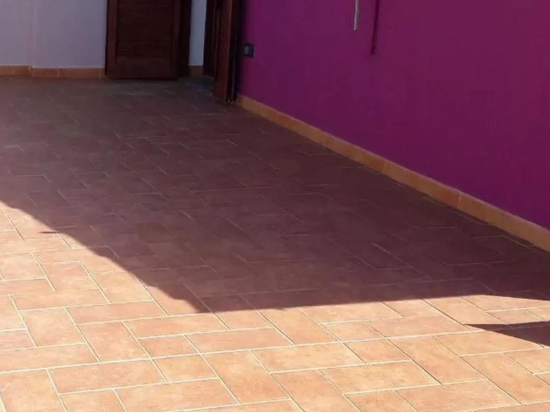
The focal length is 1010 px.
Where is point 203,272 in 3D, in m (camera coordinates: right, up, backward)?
(-0.34, -0.31, -4.82)

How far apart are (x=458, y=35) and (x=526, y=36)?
559 mm

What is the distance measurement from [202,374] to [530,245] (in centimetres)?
241

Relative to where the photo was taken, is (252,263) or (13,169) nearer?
(252,263)

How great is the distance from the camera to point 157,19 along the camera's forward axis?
939 cm

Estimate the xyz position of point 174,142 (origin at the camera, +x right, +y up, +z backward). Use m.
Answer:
(-0.73, 0.46, -7.28)

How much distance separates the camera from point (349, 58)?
7038 mm

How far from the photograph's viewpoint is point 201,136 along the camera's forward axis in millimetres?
7527

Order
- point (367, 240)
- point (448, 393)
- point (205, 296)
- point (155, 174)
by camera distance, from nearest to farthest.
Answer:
point (448, 393) → point (205, 296) → point (367, 240) → point (155, 174)

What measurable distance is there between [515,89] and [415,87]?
3.00 ft

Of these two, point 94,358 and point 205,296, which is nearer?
point 94,358

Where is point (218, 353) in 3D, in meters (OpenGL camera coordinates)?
(-0.22, -0.57, -3.98)

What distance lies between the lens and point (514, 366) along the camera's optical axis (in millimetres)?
4108

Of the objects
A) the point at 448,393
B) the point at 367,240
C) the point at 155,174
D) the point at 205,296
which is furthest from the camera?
the point at 155,174

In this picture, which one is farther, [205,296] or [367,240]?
[367,240]

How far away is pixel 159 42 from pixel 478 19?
433 centimetres

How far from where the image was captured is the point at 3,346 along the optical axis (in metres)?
3.86

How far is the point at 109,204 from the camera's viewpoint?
573 cm

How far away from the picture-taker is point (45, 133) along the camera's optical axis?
23.8 ft

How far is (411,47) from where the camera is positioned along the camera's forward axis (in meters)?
6.39

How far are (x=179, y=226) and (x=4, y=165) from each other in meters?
1.57

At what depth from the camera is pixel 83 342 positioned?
3958mm

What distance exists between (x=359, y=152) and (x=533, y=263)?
198 centimetres
